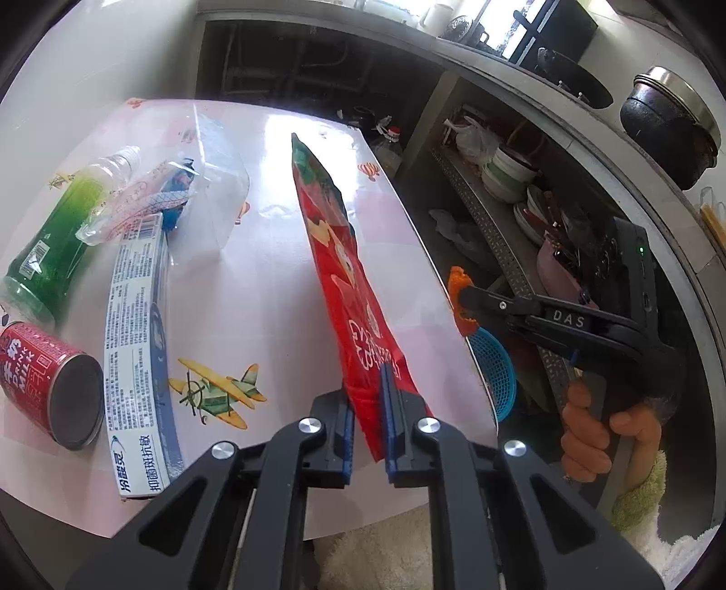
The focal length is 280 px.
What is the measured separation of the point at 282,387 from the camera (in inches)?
7.13

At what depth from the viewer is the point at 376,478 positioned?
0.165m

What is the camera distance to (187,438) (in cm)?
13.8

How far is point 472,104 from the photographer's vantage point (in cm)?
77.7

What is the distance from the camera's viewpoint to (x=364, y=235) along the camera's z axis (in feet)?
0.964

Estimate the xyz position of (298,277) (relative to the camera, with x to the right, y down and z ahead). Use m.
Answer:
(-0.057, -0.025, 0.236)

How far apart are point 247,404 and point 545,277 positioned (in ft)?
2.225

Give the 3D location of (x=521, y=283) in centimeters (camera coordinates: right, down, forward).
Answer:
(38.4, -5.3, 60.2)

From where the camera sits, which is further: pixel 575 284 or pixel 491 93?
pixel 491 93

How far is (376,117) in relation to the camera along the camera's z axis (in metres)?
1.207

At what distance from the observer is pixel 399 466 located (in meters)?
0.065

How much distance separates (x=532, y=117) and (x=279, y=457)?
75.9 centimetres

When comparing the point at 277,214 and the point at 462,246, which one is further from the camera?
the point at 462,246

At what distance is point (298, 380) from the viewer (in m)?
0.188

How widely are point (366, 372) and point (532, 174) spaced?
87.0 centimetres

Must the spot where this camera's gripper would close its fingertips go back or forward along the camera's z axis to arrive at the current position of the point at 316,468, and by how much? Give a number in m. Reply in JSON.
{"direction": "back", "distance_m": 0.066}

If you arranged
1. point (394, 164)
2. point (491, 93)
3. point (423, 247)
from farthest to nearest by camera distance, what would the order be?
point (394, 164) → point (491, 93) → point (423, 247)

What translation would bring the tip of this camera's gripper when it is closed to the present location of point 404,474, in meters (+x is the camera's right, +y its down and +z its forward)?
(0.011, 0.010, -0.066)

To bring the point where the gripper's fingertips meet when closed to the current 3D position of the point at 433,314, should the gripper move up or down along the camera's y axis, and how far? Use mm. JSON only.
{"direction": "up", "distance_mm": 26}

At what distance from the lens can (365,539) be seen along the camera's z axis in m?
0.158

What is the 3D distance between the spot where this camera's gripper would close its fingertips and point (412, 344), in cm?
11.4

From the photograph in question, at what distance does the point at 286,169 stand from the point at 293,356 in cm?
25.1

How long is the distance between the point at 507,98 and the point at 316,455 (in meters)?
0.826

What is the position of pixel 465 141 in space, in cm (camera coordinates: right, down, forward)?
(36.9, -59.2, 83.4)

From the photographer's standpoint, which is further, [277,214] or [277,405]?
[277,214]

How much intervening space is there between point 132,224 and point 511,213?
36.14 inches

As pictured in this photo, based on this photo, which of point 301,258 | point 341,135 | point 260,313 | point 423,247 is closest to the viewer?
point 260,313
